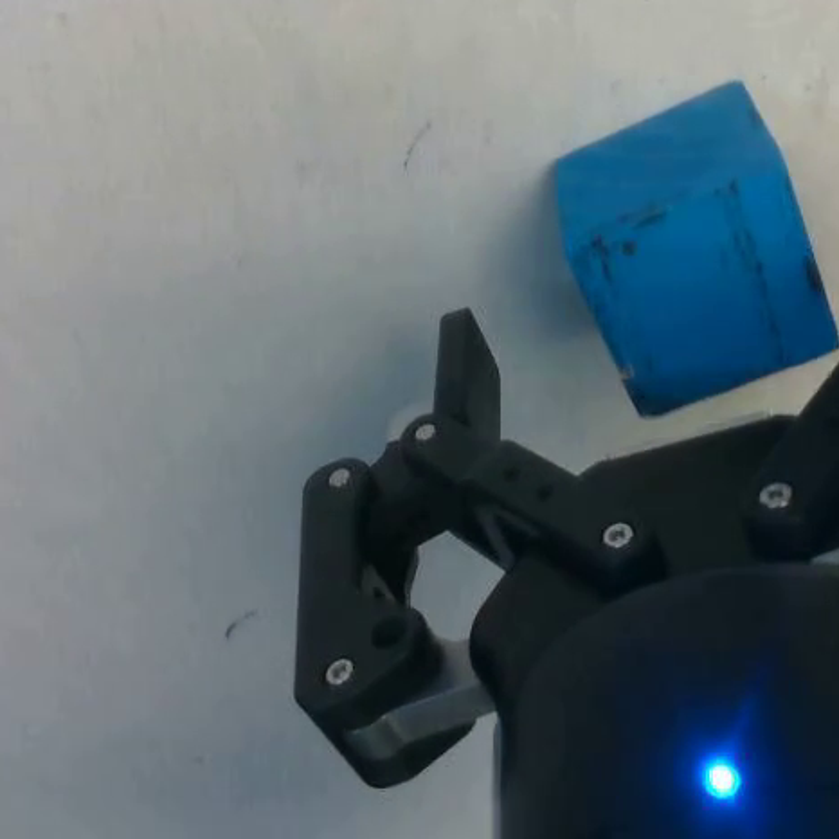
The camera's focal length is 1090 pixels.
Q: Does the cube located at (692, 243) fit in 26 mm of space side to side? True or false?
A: false
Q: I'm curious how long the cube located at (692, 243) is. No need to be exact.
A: about 69 mm
